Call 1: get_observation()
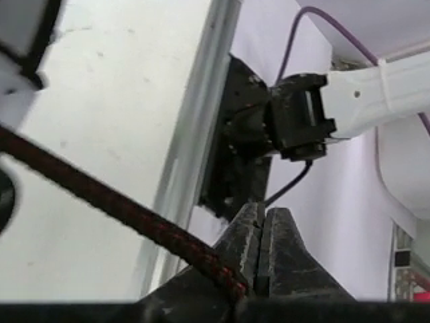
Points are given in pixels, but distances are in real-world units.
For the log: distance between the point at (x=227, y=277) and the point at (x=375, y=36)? 828 mm
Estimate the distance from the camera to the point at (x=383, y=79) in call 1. 488 mm
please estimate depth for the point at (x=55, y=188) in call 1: 446 mm
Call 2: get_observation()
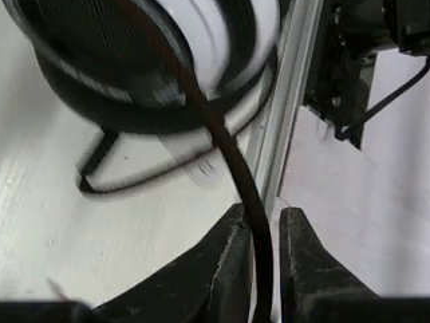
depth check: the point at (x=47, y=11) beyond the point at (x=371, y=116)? no
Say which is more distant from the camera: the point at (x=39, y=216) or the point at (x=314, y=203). the point at (x=314, y=203)
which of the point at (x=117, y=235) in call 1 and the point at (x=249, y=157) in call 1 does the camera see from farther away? the point at (x=249, y=157) in call 1
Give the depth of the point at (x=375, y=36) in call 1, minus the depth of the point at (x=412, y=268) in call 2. 219 mm
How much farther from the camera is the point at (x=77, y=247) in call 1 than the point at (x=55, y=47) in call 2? 265 mm
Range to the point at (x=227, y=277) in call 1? 91 mm
